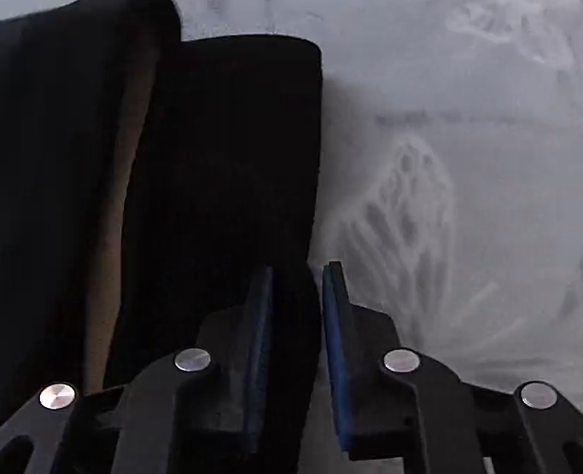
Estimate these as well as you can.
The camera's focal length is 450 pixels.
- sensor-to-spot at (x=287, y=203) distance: 146 millimeters
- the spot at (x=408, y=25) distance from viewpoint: 163 millimeters
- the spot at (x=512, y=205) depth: 141 millimeters
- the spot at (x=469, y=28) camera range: 159 millimeters
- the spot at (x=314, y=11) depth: 171 millimeters
